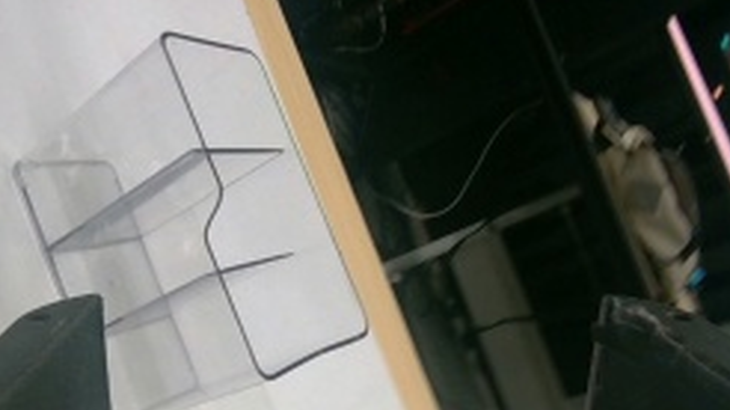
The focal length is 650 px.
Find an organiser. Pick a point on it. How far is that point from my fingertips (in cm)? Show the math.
Where the fingertips would meet: pixel (340, 330), depth ≈ 11.2 cm
Organiser: pixel (182, 218), depth ≈ 23.2 cm
Ahead = object depth - fingertip depth = 23.2 - 11.2 = 12.0 cm
Right of the fingertips ≈ -4.7 cm
Down from the fingertips ≈ -3.3 cm
Distance = √(ahead² + right² + down²) = √(12.0² + (-4.7)² + (-3.3)²) = 13.3 cm
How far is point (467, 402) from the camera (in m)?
2.110
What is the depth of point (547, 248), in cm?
166.8
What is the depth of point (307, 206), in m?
0.274
